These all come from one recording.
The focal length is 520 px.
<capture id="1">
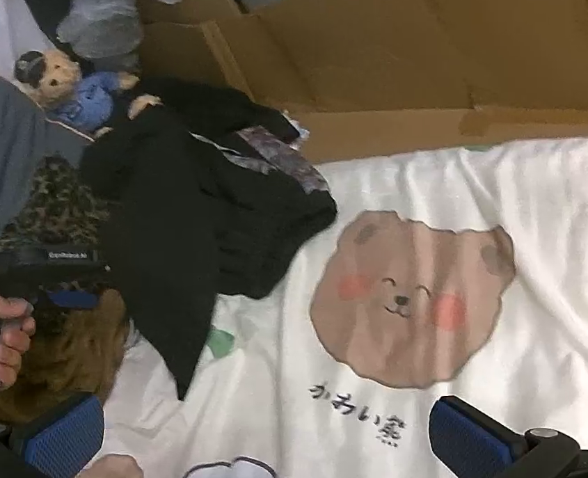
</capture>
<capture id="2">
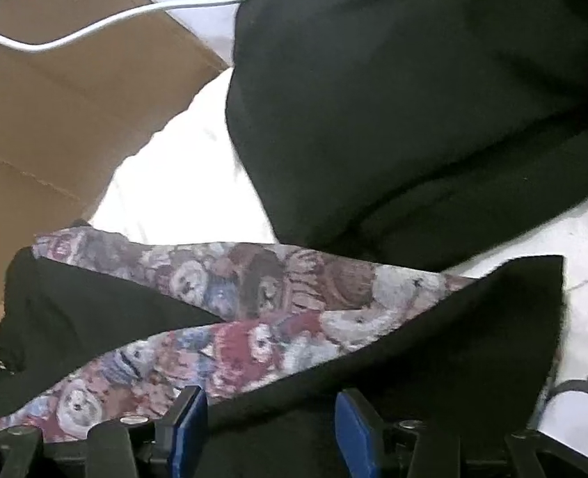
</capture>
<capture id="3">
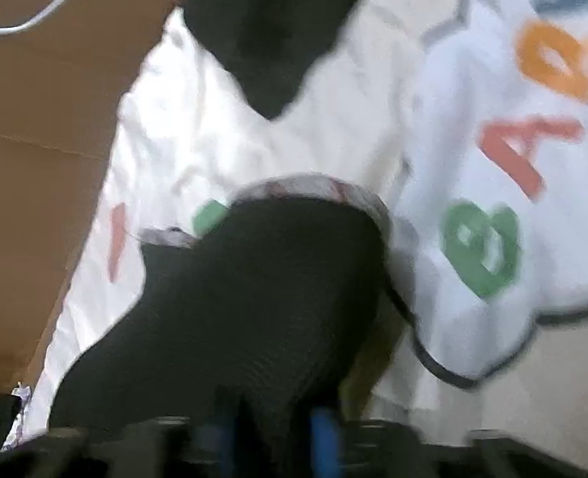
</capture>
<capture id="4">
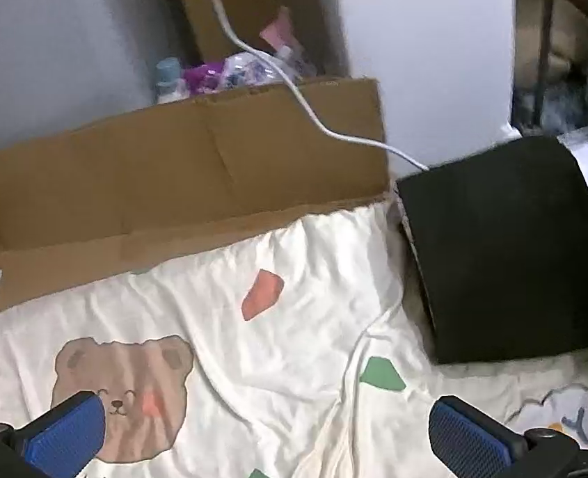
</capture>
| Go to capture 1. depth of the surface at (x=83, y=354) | 58cm |
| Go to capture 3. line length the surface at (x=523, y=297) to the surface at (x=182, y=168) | 26cm |
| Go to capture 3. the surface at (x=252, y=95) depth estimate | 29cm |
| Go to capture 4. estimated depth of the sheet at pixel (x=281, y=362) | 63cm |
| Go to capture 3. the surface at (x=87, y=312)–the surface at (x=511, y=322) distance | 46cm |
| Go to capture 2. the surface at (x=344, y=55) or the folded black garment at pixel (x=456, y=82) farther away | the surface at (x=344, y=55) |
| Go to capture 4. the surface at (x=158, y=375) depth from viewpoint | 64cm |
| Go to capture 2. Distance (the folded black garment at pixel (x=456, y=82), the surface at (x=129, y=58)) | 33cm |
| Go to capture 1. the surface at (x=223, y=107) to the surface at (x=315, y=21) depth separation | 14cm |
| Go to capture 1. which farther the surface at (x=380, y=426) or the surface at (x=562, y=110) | the surface at (x=562, y=110) |
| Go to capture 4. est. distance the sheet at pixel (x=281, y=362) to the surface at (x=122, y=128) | 41cm |
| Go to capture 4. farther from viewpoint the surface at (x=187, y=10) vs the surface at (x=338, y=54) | the surface at (x=187, y=10) |
